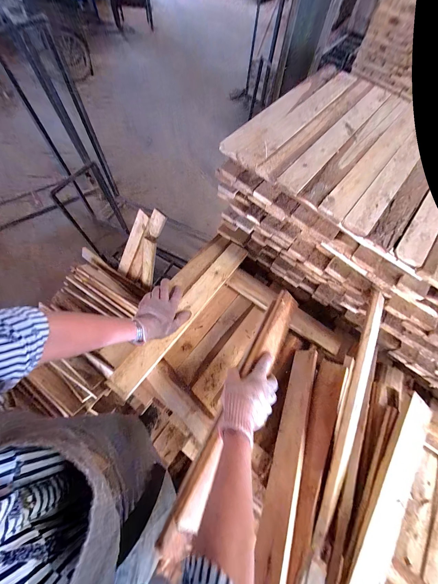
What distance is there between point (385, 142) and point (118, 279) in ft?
3.866

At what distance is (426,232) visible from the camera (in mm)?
408

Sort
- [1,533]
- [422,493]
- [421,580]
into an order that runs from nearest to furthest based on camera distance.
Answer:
1. [1,533]
2. [421,580]
3. [422,493]

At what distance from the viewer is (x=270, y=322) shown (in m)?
0.508

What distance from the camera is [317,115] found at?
1.697 ft

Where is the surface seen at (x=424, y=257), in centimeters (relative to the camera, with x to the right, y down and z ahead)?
(36.4, -6.0, 38.1)

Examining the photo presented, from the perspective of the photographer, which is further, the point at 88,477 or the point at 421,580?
the point at 421,580

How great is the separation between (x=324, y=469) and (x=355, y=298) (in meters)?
0.387

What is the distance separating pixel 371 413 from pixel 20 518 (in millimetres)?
634

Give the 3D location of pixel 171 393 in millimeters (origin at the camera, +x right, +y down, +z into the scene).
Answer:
(-118, 250, 529)

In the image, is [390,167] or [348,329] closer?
[390,167]

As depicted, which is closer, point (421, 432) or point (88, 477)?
point (88, 477)

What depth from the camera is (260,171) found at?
440 millimetres

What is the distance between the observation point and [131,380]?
0.498 metres

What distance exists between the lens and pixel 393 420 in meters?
0.486

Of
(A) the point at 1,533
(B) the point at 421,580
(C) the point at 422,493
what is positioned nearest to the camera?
(A) the point at 1,533

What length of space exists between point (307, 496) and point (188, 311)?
45.6 cm

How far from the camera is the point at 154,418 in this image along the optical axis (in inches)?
42.78

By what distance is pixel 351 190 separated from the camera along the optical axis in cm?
43.2

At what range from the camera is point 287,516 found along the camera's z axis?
0.404 meters

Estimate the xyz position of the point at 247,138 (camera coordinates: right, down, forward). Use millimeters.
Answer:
(61, -331, 464)

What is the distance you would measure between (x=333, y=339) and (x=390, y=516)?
0.356 m

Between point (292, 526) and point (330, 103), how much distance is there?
0.923 metres
